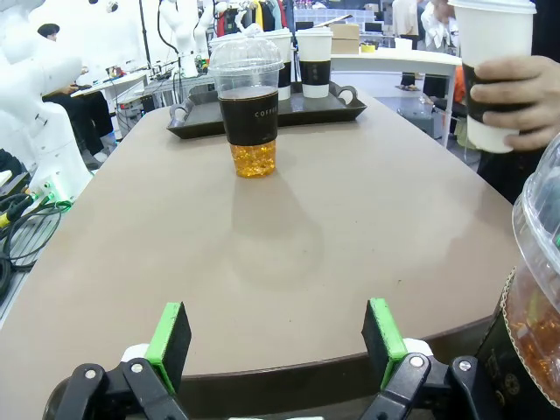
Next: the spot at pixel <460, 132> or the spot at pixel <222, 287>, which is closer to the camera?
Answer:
spot at pixel <222, 287>
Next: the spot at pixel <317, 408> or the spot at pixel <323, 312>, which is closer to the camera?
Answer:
spot at pixel <317, 408>
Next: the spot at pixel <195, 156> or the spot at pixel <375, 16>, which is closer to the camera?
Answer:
spot at pixel <195, 156>
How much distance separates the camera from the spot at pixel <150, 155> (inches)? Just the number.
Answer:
20.7
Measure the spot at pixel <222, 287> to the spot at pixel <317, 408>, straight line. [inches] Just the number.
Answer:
5.1
